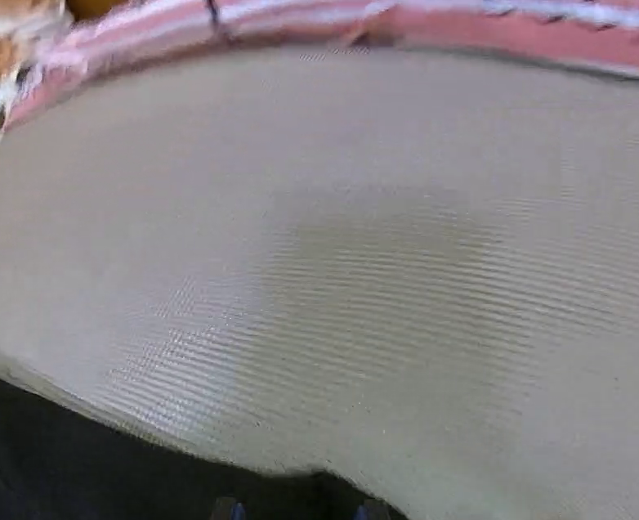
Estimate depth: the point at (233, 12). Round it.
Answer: Estimated at 0.34 meters.
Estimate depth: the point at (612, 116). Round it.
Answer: Estimated at 0.21 meters.
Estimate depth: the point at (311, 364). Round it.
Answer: Estimated at 0.19 meters.
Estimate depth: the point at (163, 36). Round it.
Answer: Estimated at 0.39 meters.
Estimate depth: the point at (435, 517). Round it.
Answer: Estimated at 0.14 meters.
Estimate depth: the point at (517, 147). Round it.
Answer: Estimated at 0.22 meters.
